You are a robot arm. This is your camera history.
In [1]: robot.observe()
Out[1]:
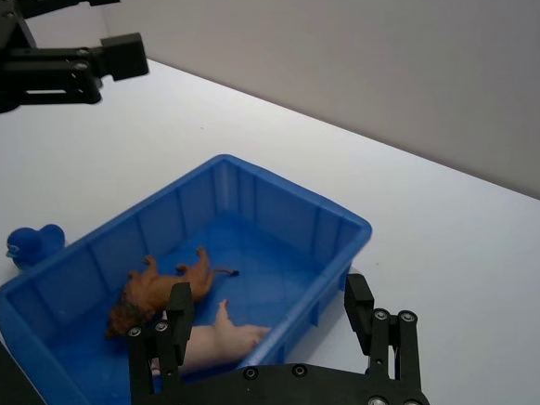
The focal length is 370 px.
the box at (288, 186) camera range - 34.8 cm
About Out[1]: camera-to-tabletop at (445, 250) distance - 38.8 cm
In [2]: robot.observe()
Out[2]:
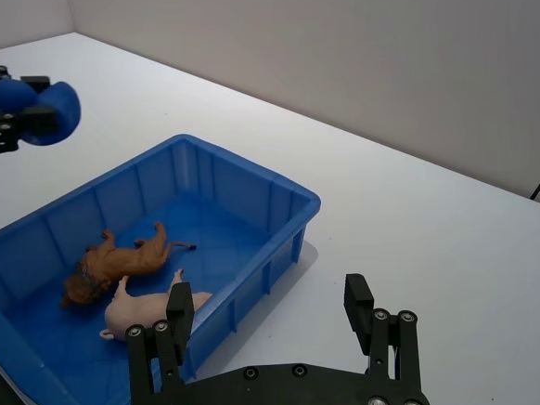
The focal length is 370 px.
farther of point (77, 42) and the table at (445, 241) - point (77, 42)
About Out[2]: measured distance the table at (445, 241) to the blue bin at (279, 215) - 18.6 cm
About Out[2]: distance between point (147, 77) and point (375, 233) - 50.4 cm
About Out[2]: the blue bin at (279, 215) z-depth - 36.2 cm
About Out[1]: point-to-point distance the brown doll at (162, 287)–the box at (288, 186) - 14.6 cm
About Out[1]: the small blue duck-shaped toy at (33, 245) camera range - 33.5 cm
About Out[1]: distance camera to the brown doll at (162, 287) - 30.4 cm
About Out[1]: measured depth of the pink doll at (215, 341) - 27.0 cm
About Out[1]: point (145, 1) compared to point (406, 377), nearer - point (406, 377)
